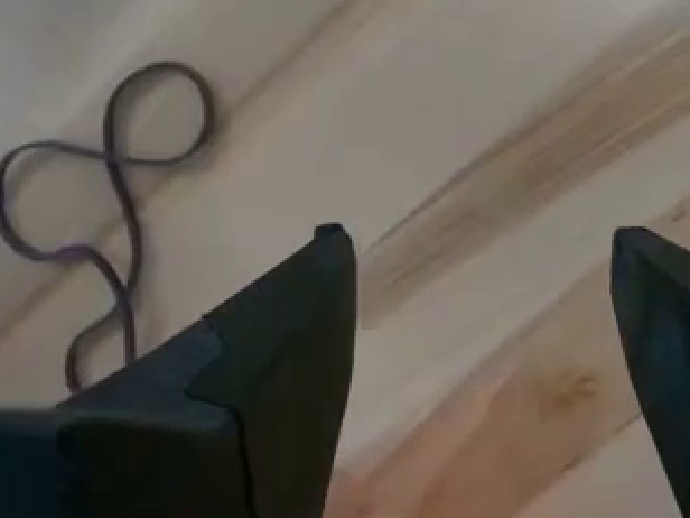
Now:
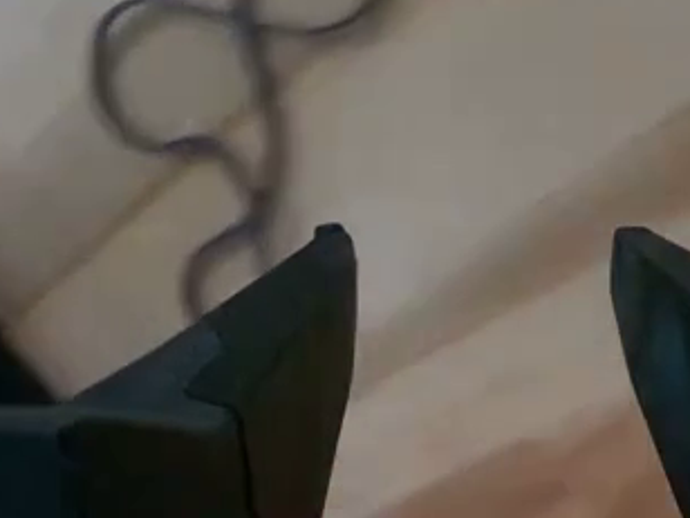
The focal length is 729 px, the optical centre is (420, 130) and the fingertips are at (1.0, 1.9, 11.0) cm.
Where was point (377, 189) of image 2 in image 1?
[217, 279]
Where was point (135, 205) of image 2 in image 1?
[30, 301]
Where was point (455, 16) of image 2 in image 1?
[264, 148]
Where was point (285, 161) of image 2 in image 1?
[146, 262]
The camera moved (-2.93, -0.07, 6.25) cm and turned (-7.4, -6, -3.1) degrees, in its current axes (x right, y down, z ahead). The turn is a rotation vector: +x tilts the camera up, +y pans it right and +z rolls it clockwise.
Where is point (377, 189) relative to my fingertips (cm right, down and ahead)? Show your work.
In image 1: (217, 279)
Lens distortion: small
Corrected for the turn = (217, 279) rotated by (7.4, 6, 3.1) degrees = (295, 172)
Shift in x = 295 - 377 = -82 px
Pixels from centre = 295 - 420 = -125 px
Depth = (focal length × move right - pixels from centre × move ahead) / shift = (729 × (-2.93) - (-125) × 6.25) / (-82) = (-2135.97 - (-781.25)) / (-82) = -1354.72 / (-82) = 16.5 cm
Right of the camera = (x - centre x) × depth / focal length = (377 - 420) × 16.5 / 729 = -1.0 cm
Down from the camera = (y - centre y) × depth / focal length = (189 - 130) × 16.5 / 729 = 1.3 cm
Offset = (right, down, depth) - fingertips = (-1.0, 1.3, 16.5) - (1.0, 1.9, 11.0) = (-2.0, -0.6, 5.5) cm
Between the fingers? no
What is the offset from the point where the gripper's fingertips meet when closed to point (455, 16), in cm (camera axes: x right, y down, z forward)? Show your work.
In image 1: (264, 148)
Lens distortion: small
Corrected for the turn = (264, 148) rotated by (7.4, 6, 3.1) degrees = (344, 48)
Shift in x = 344 - 455 = -111 px
Pixels from centre = 344 - 420 = -76 px
Depth = (focal length × move right - pixels from centre × move ahead) / shift = (729 × (-2.93) - (-76) × 6.25) / (-111) = (-2135.97 - (-475)) / (-111) = -1660.97 / (-111) = 15.0 cm
Right of the camera = (x - centre x) × depth / focal length = (455 - 420) × 15.0 / 729 = 0.7 cm
Down from the camera = (y - centre y) × depth / focal length = (16 - 130) × 15.0 / 729 = -2.3 cm
Offset = (right, down, depth) - fingertips = (0.7, -2.3, 15.0) - (1.0, 1.9, 11.0) = (-0.3, -4.2, 4.0) cm
Between the fingers? no
